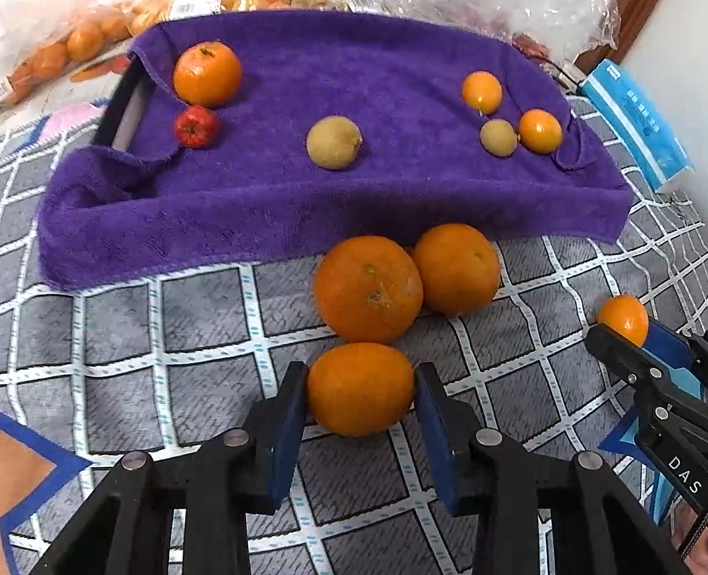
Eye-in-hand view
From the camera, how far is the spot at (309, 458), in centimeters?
The depth is 11.4 cm.

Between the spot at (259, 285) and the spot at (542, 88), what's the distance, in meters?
Looks like 0.283 m.

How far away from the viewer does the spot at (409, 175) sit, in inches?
Somewhere near 7.1 in.

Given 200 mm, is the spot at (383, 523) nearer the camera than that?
Yes.

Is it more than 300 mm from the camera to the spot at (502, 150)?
No.

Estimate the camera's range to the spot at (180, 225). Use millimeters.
117 mm or so.

